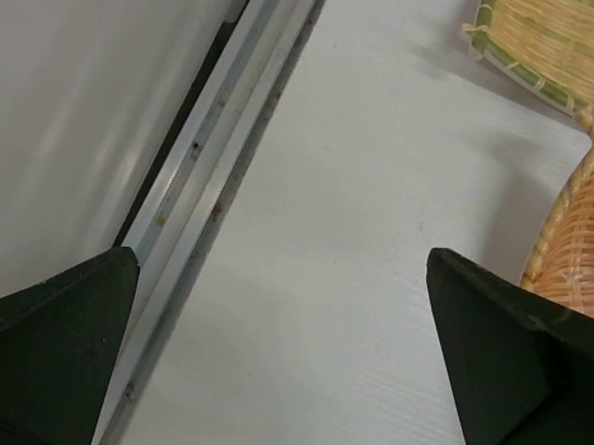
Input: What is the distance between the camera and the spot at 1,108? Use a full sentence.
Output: The distance from the camera to the spot at 1,108 is 11.6 in.
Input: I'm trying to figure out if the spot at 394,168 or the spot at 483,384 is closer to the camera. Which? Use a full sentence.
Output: Between the spot at 394,168 and the spot at 483,384, the lens is nearest to the spot at 483,384.
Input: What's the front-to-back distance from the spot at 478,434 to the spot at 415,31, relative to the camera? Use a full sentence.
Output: The front-to-back separation from the spot at 478,434 back to the spot at 415,31 is 7.4 in.
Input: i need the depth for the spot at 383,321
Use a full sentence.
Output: Seen from the camera, the spot at 383,321 lies at a depth of 10.5 in.
